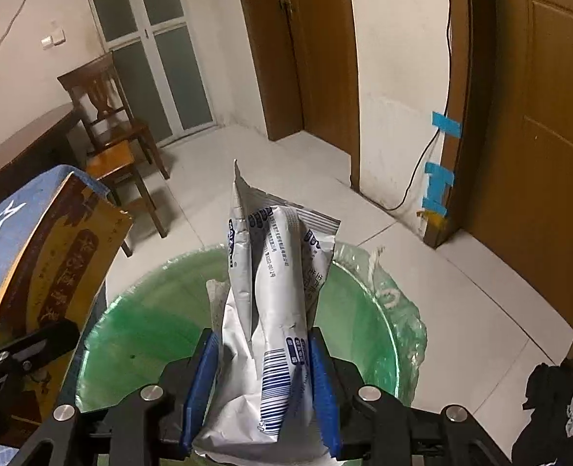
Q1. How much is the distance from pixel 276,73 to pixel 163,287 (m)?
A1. They're about 1.912 m apart.

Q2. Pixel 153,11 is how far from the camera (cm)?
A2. 163.7 cm or so.

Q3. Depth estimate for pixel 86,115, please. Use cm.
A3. Roughly 168.5 cm from the viewpoint.

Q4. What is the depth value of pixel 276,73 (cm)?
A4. Around 180.9 cm.

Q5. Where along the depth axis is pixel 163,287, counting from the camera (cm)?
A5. Depth: 26.1 cm.

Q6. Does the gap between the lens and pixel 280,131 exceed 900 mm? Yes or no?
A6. yes

